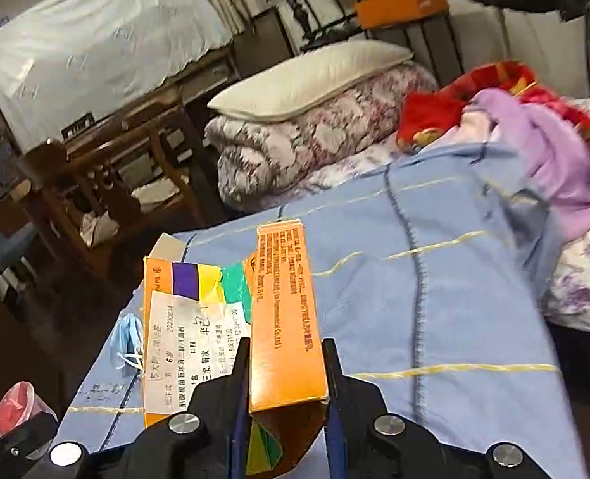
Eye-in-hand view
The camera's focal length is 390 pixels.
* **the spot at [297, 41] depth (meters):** 2.4
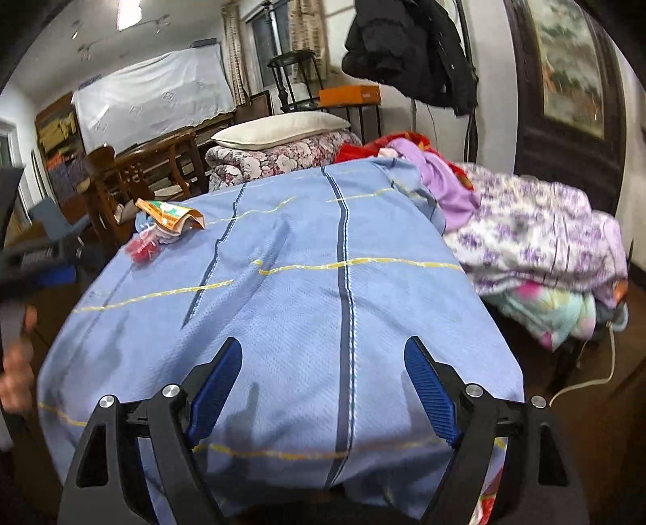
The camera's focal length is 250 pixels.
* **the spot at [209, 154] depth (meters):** 1.1
